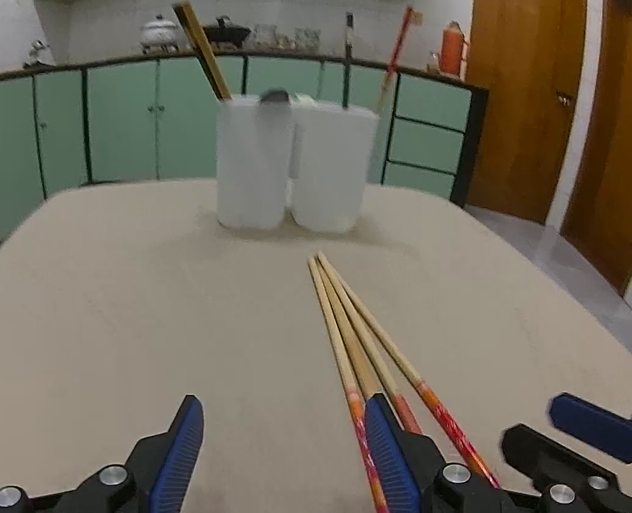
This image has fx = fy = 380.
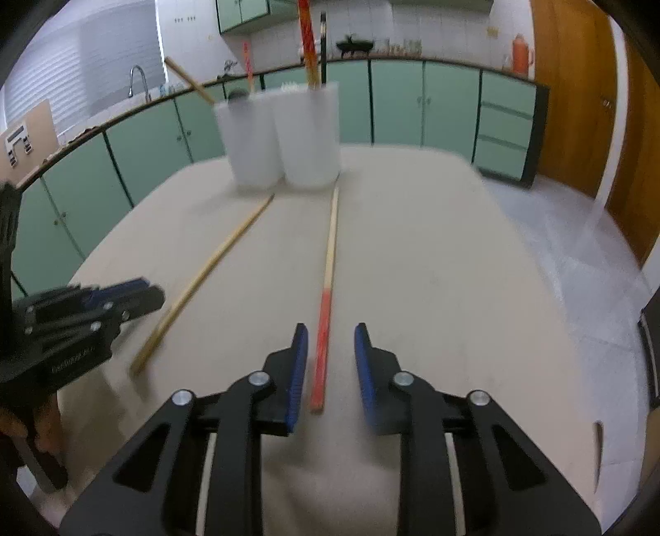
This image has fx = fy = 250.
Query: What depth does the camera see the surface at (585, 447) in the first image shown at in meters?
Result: 0.158 m
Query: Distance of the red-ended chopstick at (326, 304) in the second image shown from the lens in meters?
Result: 0.163 m
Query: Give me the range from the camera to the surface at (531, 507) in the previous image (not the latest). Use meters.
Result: 0.065 m
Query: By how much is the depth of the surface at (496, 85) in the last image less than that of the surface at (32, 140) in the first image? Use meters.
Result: 0.381 m
